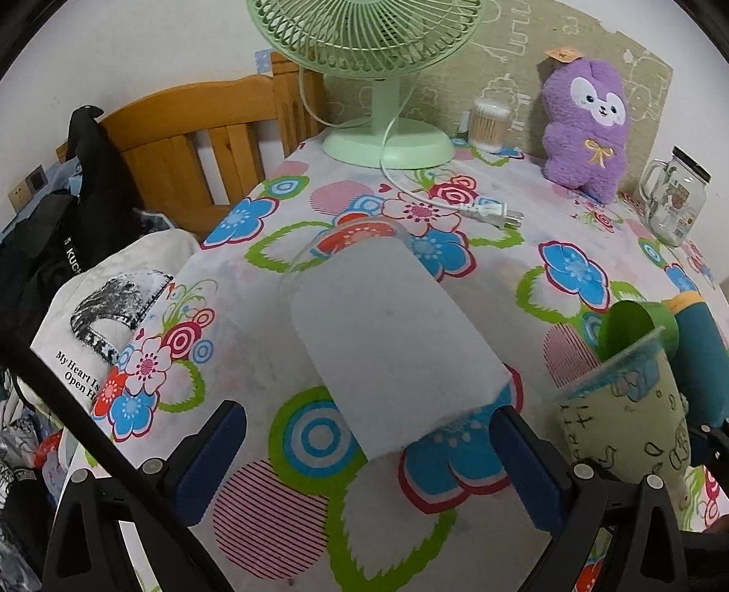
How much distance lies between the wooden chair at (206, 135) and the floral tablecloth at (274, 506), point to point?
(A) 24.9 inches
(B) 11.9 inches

A

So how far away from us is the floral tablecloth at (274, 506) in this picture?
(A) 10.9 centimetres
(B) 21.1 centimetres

A

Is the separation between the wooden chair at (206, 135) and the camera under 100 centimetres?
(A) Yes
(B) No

A

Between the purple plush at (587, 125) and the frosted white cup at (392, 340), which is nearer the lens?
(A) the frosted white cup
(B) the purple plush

A

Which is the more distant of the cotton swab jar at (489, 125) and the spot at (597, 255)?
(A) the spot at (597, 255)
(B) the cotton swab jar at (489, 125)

B

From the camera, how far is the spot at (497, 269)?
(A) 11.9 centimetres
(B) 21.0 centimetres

B

